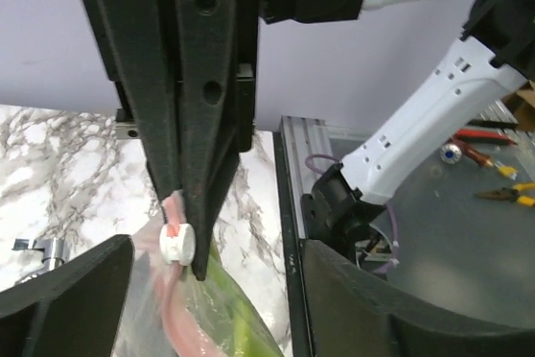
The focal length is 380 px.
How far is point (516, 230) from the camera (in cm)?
66.2
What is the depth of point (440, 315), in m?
0.077
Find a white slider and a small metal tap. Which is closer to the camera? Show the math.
White slider: pixel (177, 249), depth: about 15.3 cm
Small metal tap: pixel (54, 249), depth: about 49.8 cm
Depths: 15.3 < 49.8
Closer to the camera: white slider
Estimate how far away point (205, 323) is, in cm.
16.9
